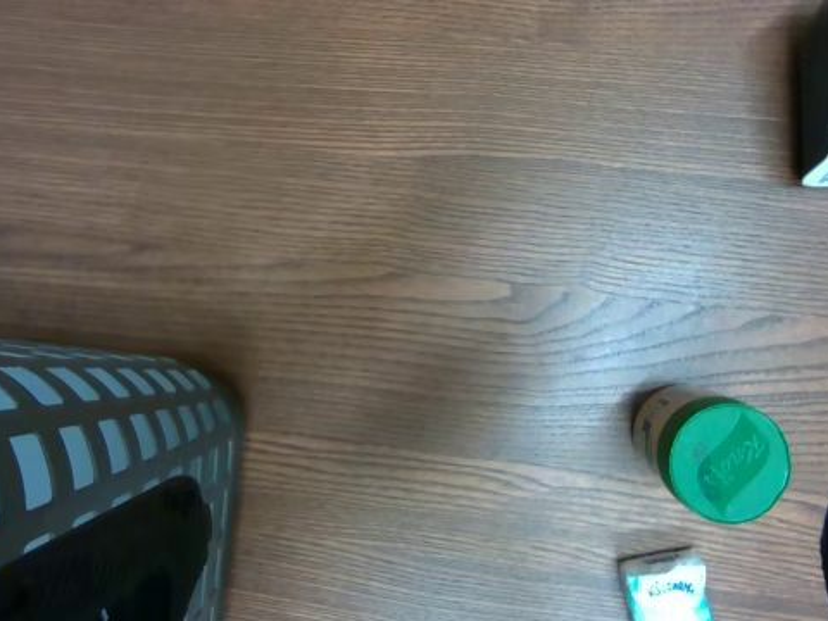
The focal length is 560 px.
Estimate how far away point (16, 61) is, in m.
0.40
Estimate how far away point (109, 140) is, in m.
0.40
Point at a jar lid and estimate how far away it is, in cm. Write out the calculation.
Location: (730, 449)
Opposite edges: (697, 512), (762, 415)
Size in the image = sqrt((762 - 697)**2 + (512 - 415)**2) = 117 px
Actual size ~ 6.3 cm
Distance = focal length * actual size / size in the image = 560 * 6.3 / 117 = 30.2 cm
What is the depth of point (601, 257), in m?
0.39
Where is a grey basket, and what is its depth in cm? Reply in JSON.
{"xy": [68, 425], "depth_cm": 20.1}
